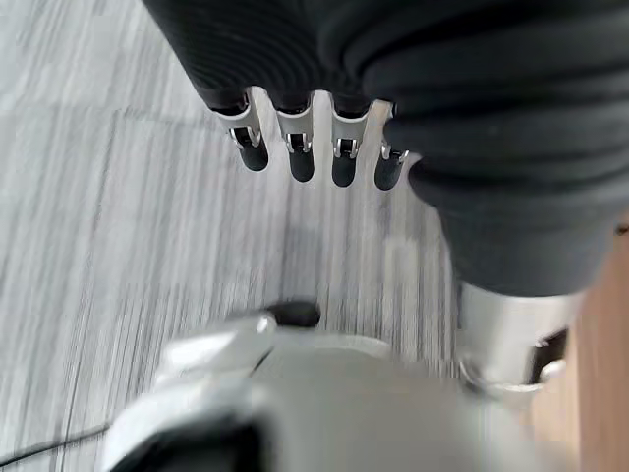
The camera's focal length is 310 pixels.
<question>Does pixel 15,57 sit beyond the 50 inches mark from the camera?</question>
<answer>Nope.</answer>
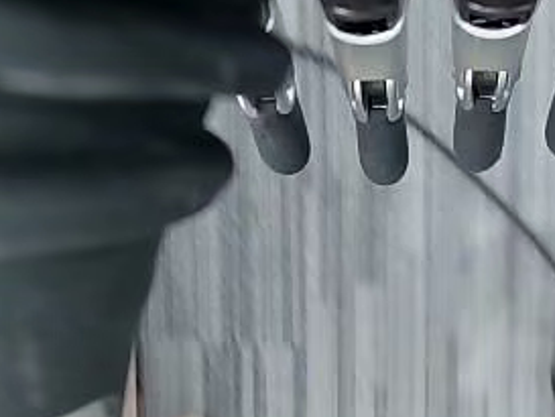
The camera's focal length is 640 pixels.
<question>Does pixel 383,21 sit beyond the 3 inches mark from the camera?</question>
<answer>Yep.</answer>
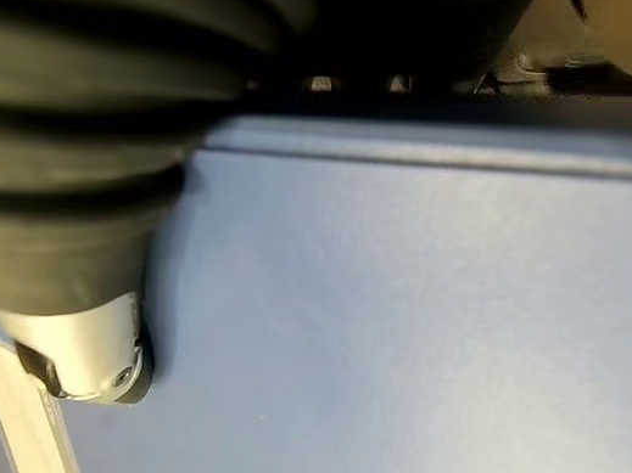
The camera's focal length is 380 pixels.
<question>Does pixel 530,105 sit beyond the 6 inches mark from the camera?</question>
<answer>Nope.</answer>
